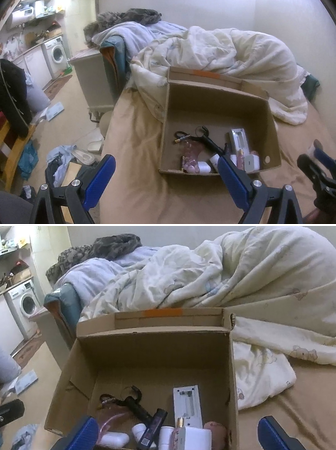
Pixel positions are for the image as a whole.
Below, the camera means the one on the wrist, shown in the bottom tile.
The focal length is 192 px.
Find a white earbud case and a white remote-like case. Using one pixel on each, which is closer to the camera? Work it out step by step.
White earbud case: at (113, 439), depth ~ 27.8 cm
White remote-like case: at (188, 404), depth ~ 31.9 cm
Depths: 27.8 < 31.9
Closer to the camera: white earbud case
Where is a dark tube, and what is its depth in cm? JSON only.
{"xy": [154, 427], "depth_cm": 29.6}
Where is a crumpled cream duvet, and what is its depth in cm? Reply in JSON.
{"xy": [274, 287], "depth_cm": 42.1}
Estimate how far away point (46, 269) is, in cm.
233.8
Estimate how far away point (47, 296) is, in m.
0.49
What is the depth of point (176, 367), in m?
0.38
